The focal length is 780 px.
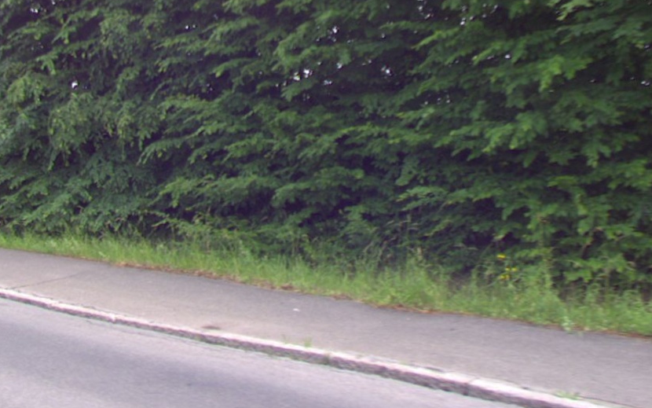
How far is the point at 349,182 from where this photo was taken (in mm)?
9999

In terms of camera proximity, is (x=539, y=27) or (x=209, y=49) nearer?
(x=539, y=27)

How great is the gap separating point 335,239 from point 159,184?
331 centimetres

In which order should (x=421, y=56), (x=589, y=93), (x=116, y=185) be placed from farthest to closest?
(x=116, y=185) > (x=421, y=56) > (x=589, y=93)

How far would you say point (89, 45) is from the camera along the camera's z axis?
450 inches

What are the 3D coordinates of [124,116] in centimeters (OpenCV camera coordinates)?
(-306, -127, 1163)

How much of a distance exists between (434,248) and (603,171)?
2.00 m

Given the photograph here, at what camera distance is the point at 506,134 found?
9.01m

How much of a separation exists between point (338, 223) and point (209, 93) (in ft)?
9.62

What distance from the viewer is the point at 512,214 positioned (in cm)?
962

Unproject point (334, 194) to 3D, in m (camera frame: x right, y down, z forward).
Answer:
(0.08, -0.12, 10.26)

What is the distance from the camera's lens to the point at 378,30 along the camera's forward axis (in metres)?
9.79

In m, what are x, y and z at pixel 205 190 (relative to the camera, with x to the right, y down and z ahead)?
(-1.54, -0.16, 9.99)

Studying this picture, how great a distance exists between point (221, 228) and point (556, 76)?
17.5ft

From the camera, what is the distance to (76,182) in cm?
1205

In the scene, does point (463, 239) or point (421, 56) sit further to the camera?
point (421, 56)

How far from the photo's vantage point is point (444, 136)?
9.36m

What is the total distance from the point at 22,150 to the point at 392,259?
6.46 metres

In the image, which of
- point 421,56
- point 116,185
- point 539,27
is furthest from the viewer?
point 116,185

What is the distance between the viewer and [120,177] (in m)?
11.8

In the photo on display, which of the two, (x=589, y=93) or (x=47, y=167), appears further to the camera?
(x=47, y=167)

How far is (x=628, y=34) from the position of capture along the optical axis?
830 cm

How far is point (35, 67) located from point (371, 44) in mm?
5993
